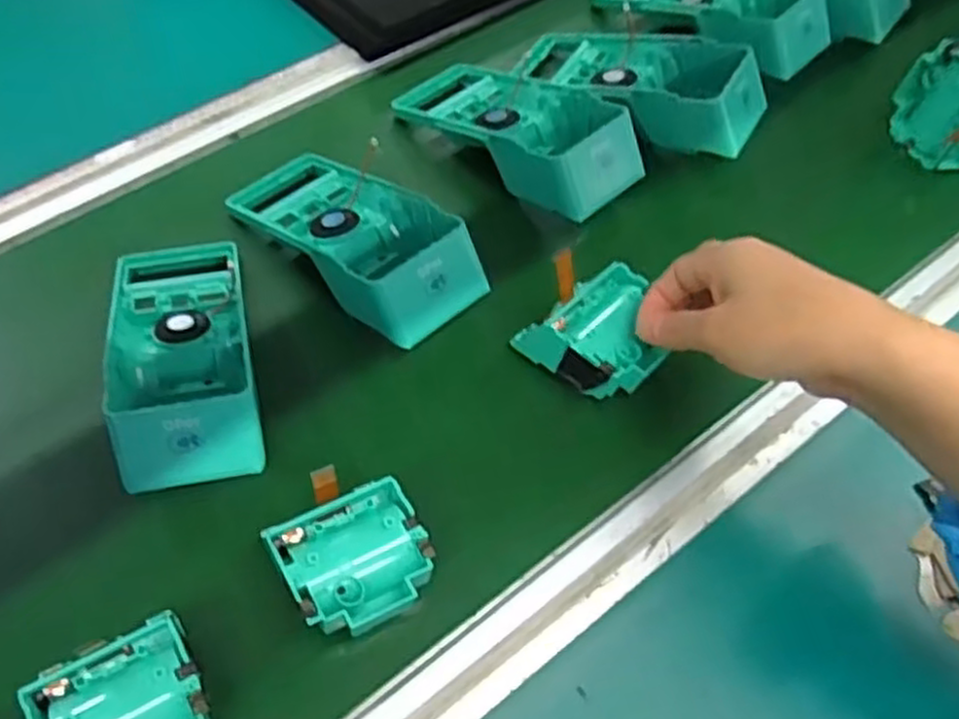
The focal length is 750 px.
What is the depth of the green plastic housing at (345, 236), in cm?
50.5
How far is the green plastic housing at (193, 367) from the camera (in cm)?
46.1
